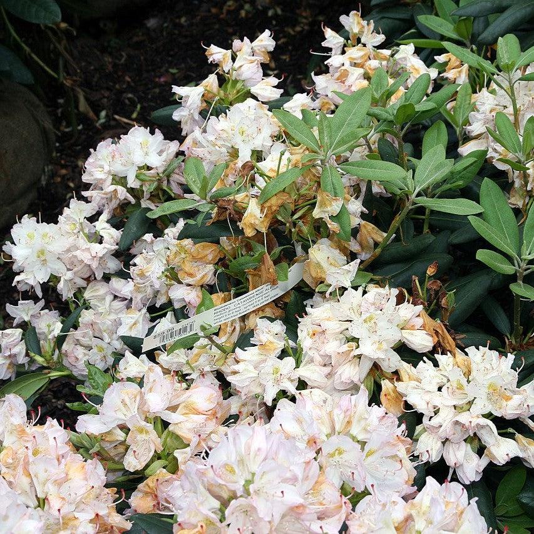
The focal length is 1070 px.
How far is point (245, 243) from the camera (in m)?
1.217
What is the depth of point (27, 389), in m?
1.255
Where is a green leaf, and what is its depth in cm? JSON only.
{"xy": [499, 215], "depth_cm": 116.7}
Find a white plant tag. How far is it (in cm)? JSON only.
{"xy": [224, 311], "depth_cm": 116.7}
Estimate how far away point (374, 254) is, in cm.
121.1
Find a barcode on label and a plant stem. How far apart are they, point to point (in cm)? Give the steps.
Barcode on label: pixel (174, 333), depth: about 117.9 cm
Plant stem: pixel (518, 309), depth: about 115.3 cm
Gap in the image plane: about 37.5 cm
Depth gap = 117.9 - 115.3 = 2.6 cm
Distance = sqrt(gap in the image plane^2 + depth gap^2) = sqrt(37.5^2 + 2.6^2) = 37.6 cm
